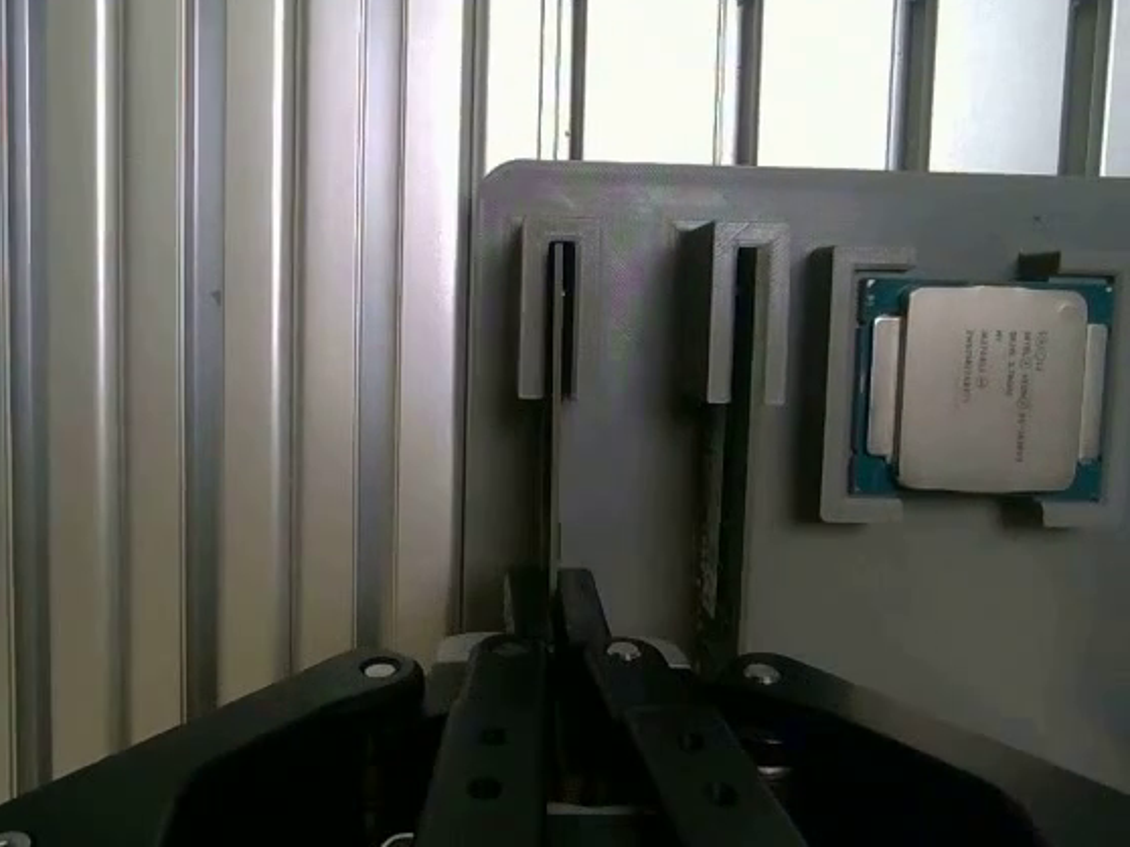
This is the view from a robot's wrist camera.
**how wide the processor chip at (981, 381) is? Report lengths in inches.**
2.0 in

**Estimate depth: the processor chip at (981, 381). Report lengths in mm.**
161 mm

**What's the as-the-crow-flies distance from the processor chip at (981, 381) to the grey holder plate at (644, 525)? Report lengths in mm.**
75 mm

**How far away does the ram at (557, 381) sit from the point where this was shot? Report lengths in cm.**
15.4 cm

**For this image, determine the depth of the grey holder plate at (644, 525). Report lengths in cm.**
17.7 cm

